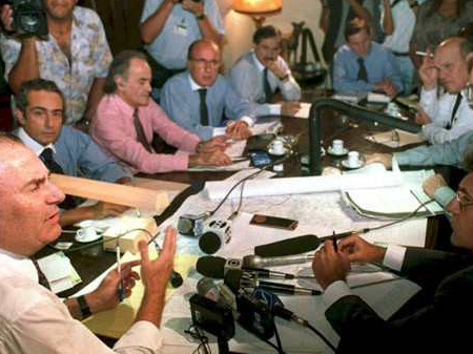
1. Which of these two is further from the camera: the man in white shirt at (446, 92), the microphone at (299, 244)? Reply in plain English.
Between the man in white shirt at (446, 92) and the microphone at (299, 244), the greater distance from the camera belongs to the man in white shirt.
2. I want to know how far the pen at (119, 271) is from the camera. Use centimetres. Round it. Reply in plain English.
Along the camera's viewing axis, the pen at (119, 271) is 156 cm out.
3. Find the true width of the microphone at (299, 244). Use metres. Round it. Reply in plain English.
Width-wise, the microphone at (299, 244) comes in at 0.04 m.
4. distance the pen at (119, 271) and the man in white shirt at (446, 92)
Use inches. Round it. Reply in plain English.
A straight line from the pen at (119, 271) to the man in white shirt at (446, 92) would be 69 in long.
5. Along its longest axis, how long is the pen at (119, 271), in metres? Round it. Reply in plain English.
The maximum extent of the pen at (119, 271) is roughly 0.15 m.
